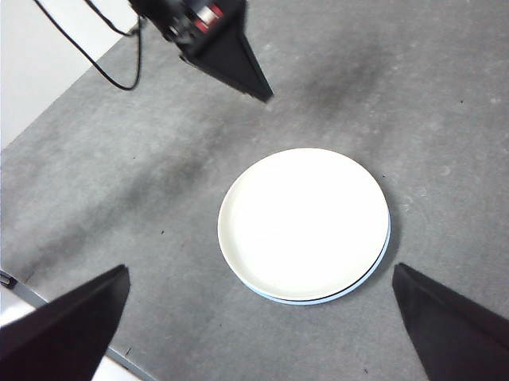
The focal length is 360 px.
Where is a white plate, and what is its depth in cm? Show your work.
Position in the image: (302, 223)
Edge pixels: (219, 245), (388, 208)
Size in pixels = √((388 - 219)² + (245 - 208)²) = 173 px
Actual size ≈ 20.4 cm
Distance from the camera = focal length · actual size / size in pixels = 360 · 20.4 / 173 = 42.5 cm
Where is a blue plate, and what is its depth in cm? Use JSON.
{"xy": [362, 281], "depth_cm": 38.2}
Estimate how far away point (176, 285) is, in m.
0.454
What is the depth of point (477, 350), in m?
0.081
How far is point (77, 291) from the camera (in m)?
0.101
